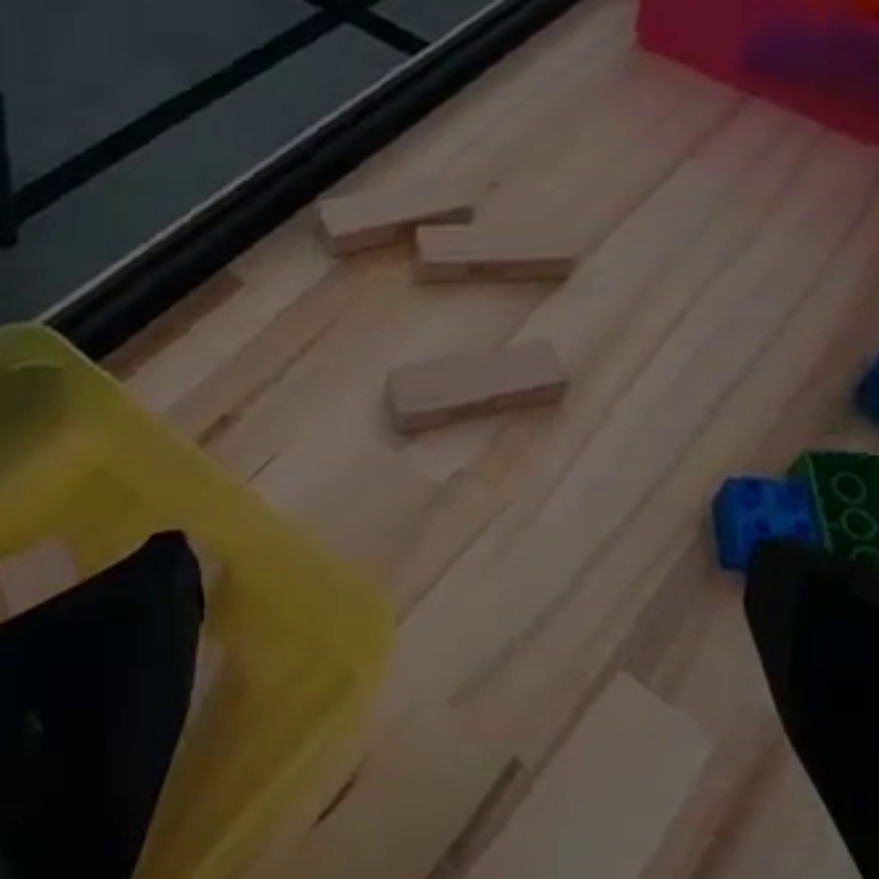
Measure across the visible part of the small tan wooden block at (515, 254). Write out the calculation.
Actual size ≈ 7.6 cm
Edges: (419, 254), (575, 254)
Size in pixels = 575 - 419 = 156 px
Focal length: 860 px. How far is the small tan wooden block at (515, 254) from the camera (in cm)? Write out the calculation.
Depth = focal length × actual size / size in pixels = 860 × 7.6 / 156 = 41.9 cm
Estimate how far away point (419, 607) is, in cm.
32.4
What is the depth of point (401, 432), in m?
0.366
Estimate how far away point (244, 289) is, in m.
0.408
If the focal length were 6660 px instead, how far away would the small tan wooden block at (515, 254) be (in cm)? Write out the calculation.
Depth = focal length × actual size / size in pixels = 6660 × 7.6 / 156 = 324.5 cm
